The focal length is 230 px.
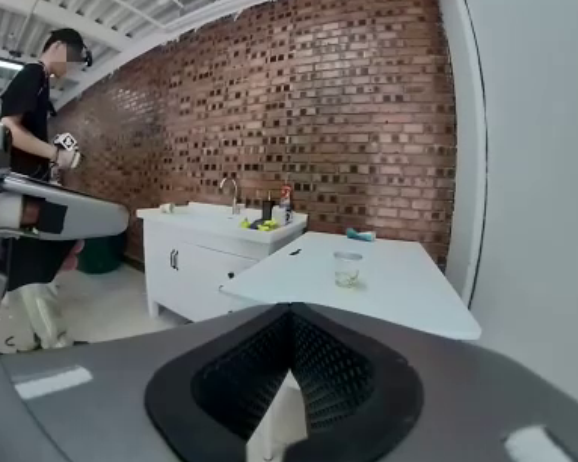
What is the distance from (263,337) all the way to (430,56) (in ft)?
5.234

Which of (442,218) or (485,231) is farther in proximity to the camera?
(442,218)

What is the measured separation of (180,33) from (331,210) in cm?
233.9

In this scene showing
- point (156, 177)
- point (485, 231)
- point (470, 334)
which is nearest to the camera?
point (470, 334)

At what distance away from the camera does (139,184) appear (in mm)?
2106

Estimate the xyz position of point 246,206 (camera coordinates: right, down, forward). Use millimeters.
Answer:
(-302, -174, 1597)

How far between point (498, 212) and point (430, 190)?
53.9 cm

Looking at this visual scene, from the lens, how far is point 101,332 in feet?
4.115

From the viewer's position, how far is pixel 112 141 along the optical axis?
2298mm

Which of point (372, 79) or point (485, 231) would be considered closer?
point (485, 231)

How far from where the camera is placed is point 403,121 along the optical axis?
110.7 cm

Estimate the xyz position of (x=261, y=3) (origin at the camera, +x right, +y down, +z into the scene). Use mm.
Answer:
(-226, -1821, 1291)

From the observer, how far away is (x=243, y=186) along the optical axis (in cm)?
158.3

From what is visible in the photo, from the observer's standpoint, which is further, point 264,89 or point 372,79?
point 264,89

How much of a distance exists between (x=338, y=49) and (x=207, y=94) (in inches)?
43.56

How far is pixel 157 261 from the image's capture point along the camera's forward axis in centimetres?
138.6

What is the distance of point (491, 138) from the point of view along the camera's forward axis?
0.629m

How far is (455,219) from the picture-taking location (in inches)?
41.58

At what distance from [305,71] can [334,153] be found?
1.975ft

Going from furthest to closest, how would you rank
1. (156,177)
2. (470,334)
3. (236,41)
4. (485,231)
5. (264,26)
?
(156,177) → (236,41) → (264,26) → (485,231) → (470,334)

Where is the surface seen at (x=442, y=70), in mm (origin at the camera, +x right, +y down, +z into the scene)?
(898, -889, 953)

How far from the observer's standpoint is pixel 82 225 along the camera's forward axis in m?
0.122

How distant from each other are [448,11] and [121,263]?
12.165ft
